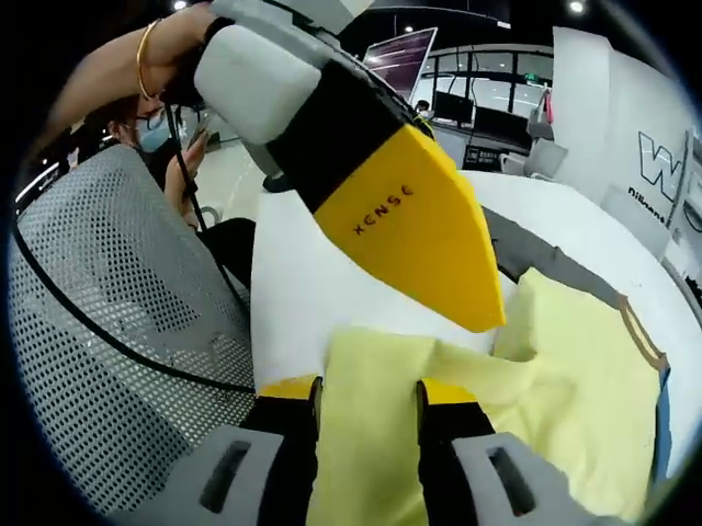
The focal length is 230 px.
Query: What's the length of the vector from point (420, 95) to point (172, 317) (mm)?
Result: 5631 millimeters
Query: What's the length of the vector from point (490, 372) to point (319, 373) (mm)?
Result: 102 millimeters
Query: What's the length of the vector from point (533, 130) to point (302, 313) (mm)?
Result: 2699 millimeters
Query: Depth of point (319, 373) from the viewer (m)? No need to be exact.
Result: 0.13 meters
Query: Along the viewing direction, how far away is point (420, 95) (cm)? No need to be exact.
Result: 387 centimeters
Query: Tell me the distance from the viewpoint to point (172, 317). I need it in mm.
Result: 100 millimeters
